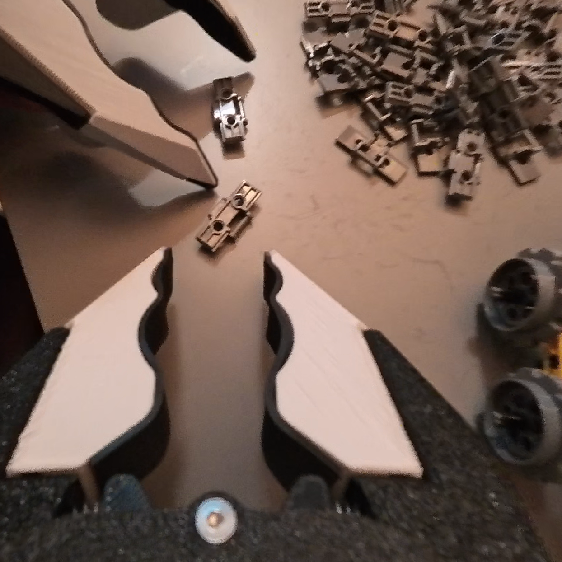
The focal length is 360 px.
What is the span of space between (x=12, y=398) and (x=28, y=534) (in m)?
0.029

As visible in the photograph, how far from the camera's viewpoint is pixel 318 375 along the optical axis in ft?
0.271

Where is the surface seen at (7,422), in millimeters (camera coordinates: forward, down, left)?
(61, 27, 53)

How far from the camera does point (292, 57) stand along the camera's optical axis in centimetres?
20.8

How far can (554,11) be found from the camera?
22.0cm

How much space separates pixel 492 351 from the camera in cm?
18.0

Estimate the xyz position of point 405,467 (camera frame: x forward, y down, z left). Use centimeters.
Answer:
(6.7, 3.2, -2.0)

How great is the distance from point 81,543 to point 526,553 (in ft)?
0.207

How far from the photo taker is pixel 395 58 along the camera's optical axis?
202 mm

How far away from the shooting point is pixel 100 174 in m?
0.175

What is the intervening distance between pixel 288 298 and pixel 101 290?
0.101m

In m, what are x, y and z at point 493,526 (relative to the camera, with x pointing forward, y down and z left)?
(0.060, 0.037, -0.031)

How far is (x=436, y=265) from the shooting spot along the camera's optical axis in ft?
0.615

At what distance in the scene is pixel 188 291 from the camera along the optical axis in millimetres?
166

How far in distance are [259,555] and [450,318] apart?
0.156 metres

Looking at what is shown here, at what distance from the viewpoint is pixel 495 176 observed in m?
0.204

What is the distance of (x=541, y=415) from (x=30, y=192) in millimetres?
235
